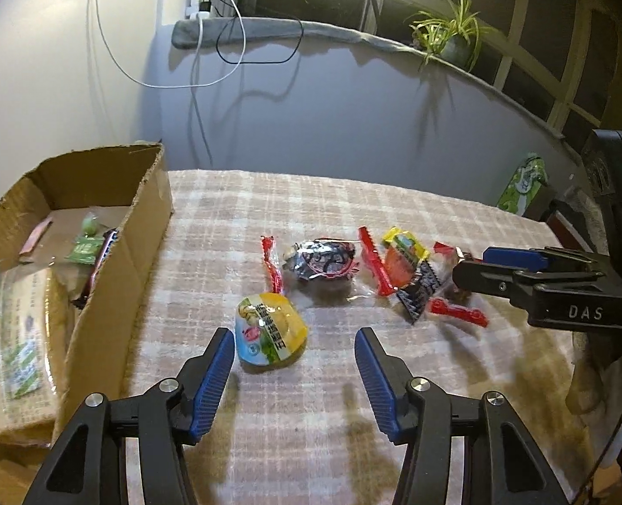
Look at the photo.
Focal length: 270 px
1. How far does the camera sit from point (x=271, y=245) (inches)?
about 7.0 in
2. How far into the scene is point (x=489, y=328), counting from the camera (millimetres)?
about 181 mm
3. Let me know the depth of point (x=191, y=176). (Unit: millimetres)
about 247 mm
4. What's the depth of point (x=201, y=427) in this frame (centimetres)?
about 6.2 cm
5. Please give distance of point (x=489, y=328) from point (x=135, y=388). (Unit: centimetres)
about 25.8 cm
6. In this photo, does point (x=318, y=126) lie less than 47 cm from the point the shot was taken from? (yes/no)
no
